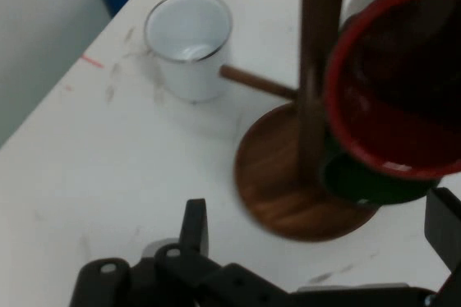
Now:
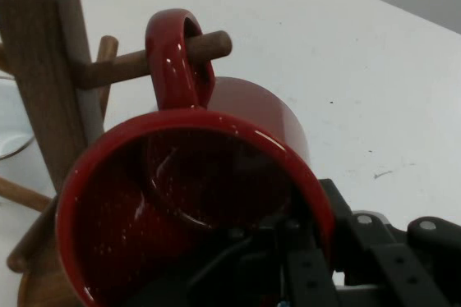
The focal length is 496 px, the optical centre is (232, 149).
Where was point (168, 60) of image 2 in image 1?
out of view
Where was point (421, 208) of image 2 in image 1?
out of view
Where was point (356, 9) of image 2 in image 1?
out of view
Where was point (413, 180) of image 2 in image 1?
out of view
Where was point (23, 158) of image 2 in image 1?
[218, 59]
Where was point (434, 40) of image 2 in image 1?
out of view
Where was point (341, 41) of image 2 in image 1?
out of view
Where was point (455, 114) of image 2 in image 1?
out of view
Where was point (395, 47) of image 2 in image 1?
out of view
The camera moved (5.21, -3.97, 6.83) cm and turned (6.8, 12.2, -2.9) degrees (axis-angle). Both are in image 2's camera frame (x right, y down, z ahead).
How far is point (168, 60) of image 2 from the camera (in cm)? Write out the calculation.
In image 1: out of view, so can't triangulate
Estimated depth ≈ 16.2 cm
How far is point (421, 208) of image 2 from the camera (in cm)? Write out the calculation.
In image 1: out of view, so can't triangulate
Estimated depth ≈ 48.3 cm
